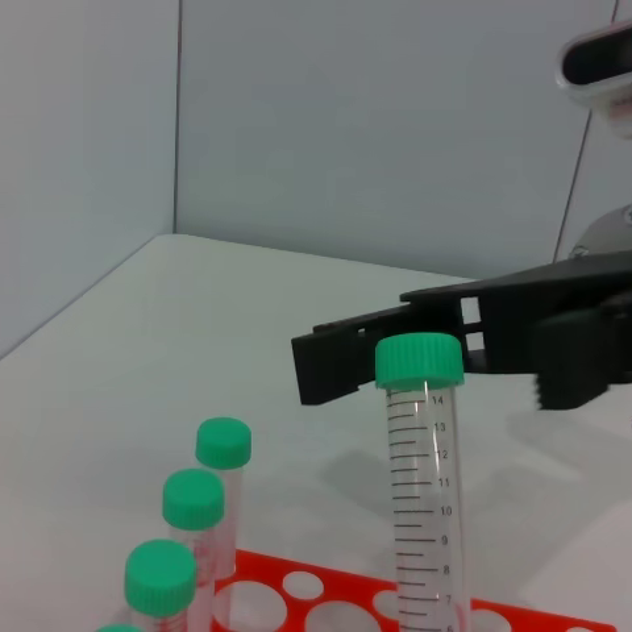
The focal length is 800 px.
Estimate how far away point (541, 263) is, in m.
0.749
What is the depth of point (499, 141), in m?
0.714
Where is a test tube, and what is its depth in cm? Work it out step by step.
Pixel: (162, 565)
Edges: (125, 585), (195, 585)
Apparent size = 195 − 125 = 70 px
Actual size ≈ 2.0 cm
Distance = focal length × actual size ÷ apparent size = 800 × 2.0 ÷ 70 = 22.9 cm
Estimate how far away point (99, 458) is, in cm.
46.6
